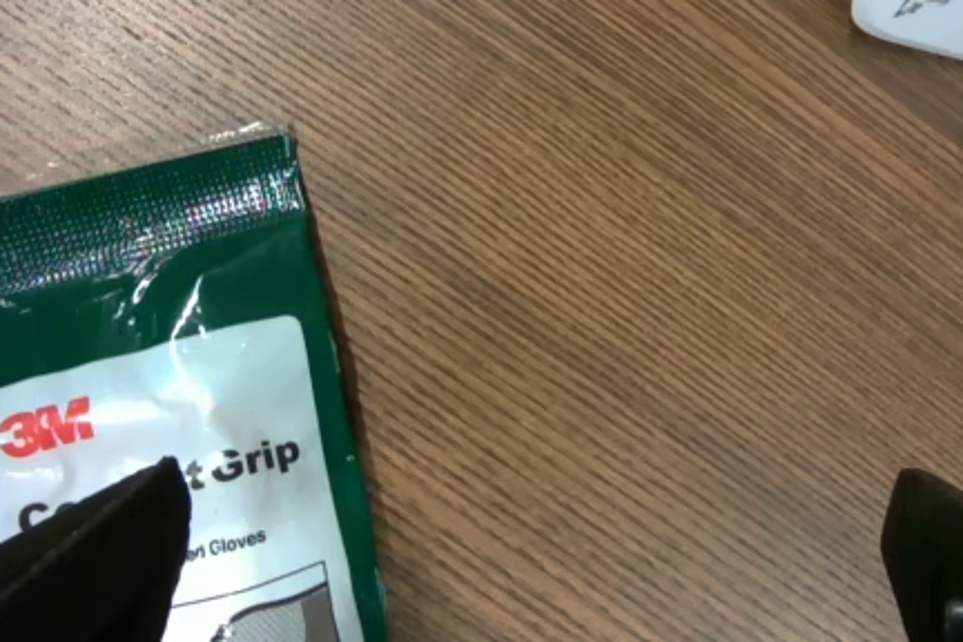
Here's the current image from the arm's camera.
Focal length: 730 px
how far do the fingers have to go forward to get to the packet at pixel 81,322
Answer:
0.047 m
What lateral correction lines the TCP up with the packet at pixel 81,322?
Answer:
0.088 m to the left
